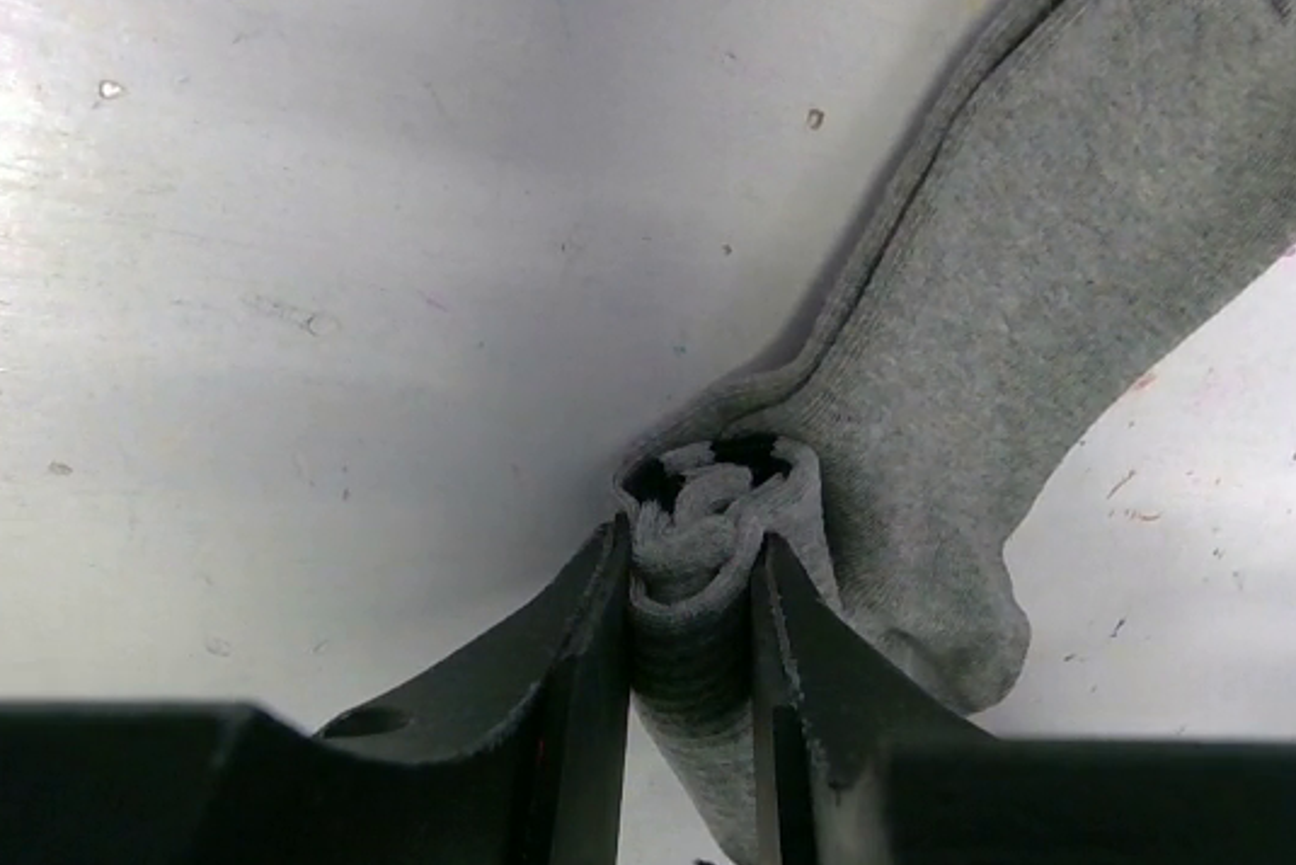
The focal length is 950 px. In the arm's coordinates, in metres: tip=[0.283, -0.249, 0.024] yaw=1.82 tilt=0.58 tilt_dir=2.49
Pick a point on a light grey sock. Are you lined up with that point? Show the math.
Light grey sock: pixel (1161, 115)
Going straight down, the gripper lands at: (697, 550)
Offset right in the image: about 0.094 m
Offset up in the image: about 0.057 m
Image right, in the arm's axes = (cos(yaw), sin(yaw)) = (cos(1.82), sin(1.82)) = (-0.247, 0.969)
Image up, in the arm's axes = (-sin(yaw), cos(yaw)) = (-0.969, -0.247)
Move = offset right * image right + offset up * image up = 0.094 * (-0.247, 0.969) + 0.057 * (-0.969, -0.247) = (-0.078, 0.077) m
Target = tip + move = (0.283, -0.249) + (-0.078, 0.077) = (0.205, -0.172) m
Distance to move = sqrt((-0.078)^2 + 0.077^2) = 0.110 m
Lined up (within 0.02 m)? 0.110 >= 0.02, so no
